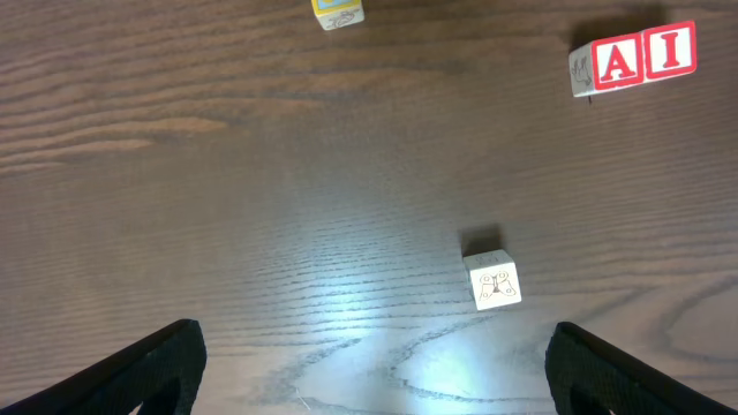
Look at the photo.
How much space is there between your fingertips and the block @ (490, 265), in centimeters?
17.1 cm
